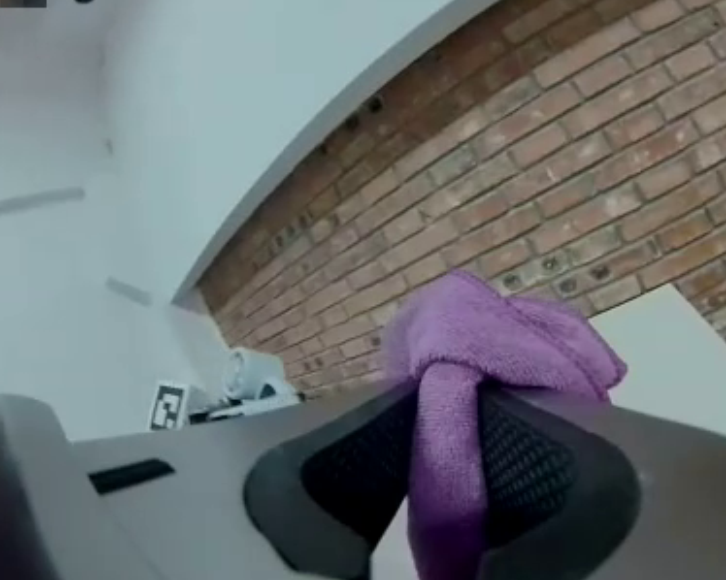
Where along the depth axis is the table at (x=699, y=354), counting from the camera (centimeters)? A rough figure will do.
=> 24 centimeters.
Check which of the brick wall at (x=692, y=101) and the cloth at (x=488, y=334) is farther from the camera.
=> The brick wall.
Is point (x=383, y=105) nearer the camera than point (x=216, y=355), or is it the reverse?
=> Point (x=383, y=105).
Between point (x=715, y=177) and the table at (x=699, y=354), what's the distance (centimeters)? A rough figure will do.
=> 36 centimeters.
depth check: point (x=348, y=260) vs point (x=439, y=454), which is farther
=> Point (x=348, y=260).
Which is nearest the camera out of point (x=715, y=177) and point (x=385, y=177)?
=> Point (x=715, y=177).
